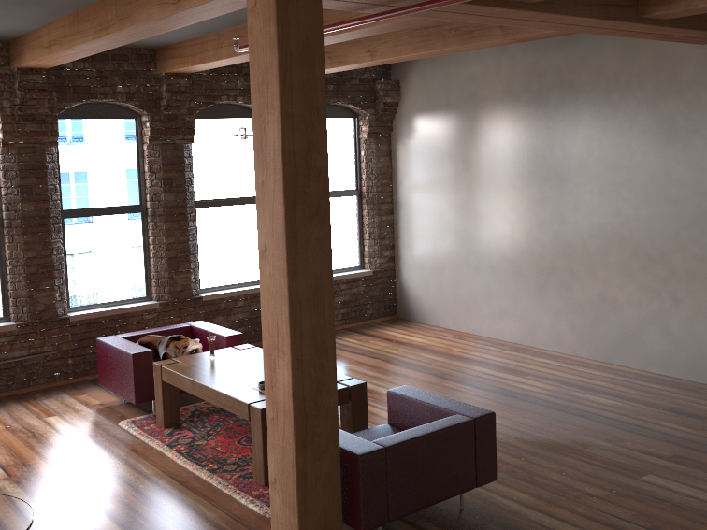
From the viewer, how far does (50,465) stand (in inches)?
248

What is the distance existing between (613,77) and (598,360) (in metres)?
2.88

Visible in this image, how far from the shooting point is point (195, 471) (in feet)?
19.8

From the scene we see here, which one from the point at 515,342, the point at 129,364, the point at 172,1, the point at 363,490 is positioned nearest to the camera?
the point at 363,490

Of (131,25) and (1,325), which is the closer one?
(131,25)

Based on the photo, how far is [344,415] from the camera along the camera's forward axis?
6.16 metres

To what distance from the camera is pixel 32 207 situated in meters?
8.16

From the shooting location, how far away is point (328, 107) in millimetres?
10329

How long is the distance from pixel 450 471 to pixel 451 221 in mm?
5386

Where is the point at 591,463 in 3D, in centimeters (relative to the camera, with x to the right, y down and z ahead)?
(168, 139, 587)

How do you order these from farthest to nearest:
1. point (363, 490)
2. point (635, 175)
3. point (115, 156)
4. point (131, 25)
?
1. point (115, 156)
2. point (635, 175)
3. point (131, 25)
4. point (363, 490)

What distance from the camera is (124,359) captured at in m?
7.28

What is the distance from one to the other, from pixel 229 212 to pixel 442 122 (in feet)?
9.11

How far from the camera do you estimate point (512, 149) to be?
29.9 ft

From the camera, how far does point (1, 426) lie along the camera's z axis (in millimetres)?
7263

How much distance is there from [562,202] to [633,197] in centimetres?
87

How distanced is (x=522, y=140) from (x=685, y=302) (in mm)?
2502

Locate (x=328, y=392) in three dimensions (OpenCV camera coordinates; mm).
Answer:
(-133, 688, 4544)

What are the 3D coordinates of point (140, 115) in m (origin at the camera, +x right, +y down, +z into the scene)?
(-2.28, -1.61, 8.89)

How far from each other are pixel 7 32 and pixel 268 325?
448 cm

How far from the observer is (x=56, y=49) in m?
6.80

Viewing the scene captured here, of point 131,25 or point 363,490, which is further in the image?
point 131,25

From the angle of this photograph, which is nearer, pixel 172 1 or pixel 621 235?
pixel 172 1
